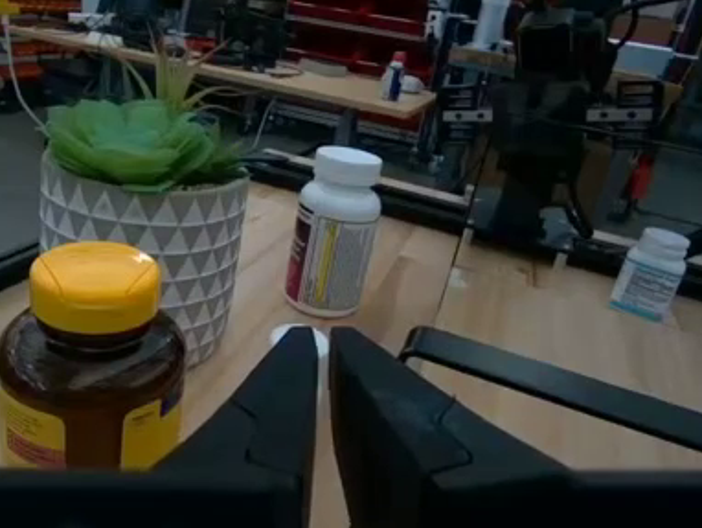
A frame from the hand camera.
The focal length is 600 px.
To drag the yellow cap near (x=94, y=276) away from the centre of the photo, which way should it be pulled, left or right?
left
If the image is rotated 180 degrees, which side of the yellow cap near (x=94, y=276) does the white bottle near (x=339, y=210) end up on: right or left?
left
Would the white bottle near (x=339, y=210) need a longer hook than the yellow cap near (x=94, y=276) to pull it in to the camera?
yes
